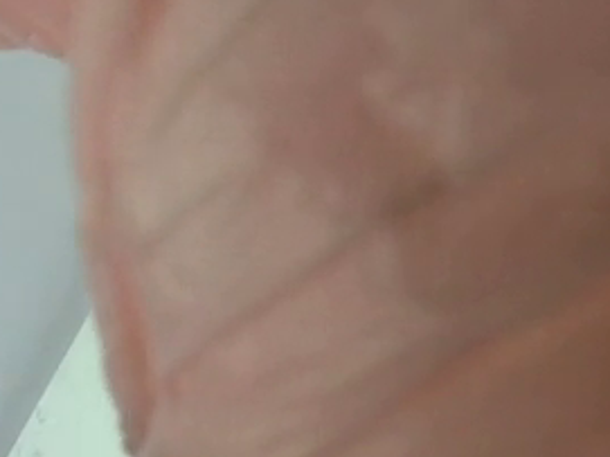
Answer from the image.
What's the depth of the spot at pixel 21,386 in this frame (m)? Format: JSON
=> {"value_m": 0.73}
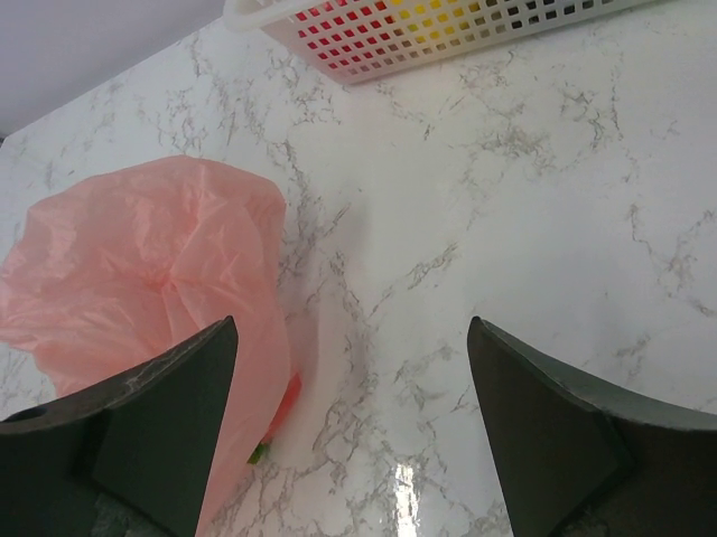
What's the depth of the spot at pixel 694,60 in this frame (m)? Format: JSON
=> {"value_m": 0.24}
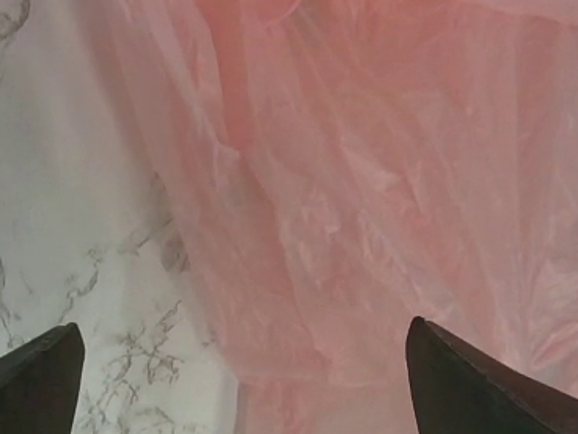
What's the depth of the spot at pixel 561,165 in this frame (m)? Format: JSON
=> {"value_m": 0.26}
